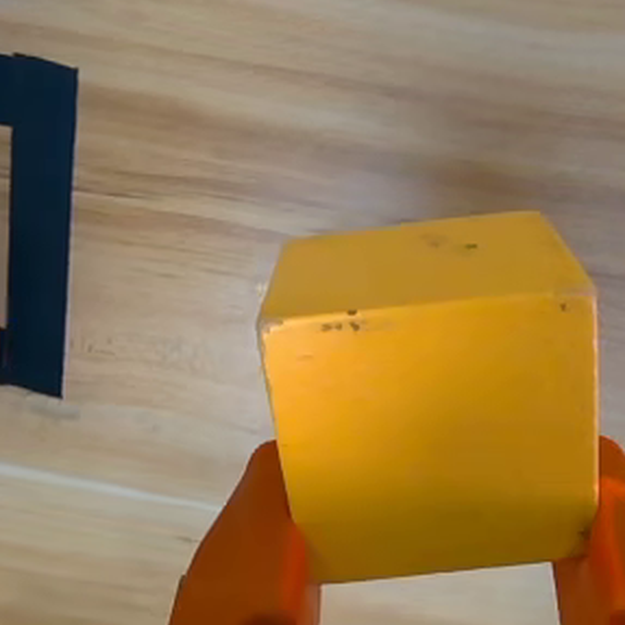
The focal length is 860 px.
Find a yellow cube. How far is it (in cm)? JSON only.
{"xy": [432, 347], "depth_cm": 11.1}
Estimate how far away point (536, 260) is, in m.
0.119
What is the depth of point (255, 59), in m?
0.241
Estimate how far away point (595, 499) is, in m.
0.121
